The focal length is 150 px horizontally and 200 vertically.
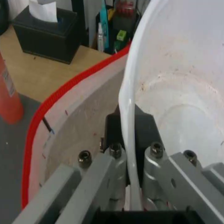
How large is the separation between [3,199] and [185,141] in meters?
0.397

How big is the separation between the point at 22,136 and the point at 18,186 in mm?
109

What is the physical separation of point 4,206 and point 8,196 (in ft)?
0.056

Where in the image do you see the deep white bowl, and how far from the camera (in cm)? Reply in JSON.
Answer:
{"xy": [201, 93], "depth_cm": 18.5}

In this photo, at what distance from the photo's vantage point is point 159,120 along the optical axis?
0.604ft

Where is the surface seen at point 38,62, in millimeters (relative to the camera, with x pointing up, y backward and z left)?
(142, -577, 282)

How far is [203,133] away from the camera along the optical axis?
7.20 inches

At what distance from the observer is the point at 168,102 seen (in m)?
0.186

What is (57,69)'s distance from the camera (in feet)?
1.854

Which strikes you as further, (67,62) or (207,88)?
(67,62)

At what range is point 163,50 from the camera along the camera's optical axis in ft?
0.557

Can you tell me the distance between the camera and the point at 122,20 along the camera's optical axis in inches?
39.06

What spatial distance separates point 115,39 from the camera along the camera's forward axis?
3.246 ft

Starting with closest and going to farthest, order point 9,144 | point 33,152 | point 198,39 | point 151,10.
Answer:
point 151,10 → point 33,152 → point 198,39 → point 9,144

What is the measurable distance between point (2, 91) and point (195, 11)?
420mm

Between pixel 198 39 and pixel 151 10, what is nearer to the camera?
pixel 151 10

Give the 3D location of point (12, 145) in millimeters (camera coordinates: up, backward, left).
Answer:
(-68, -411, 271)

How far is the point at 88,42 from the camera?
2.950 ft
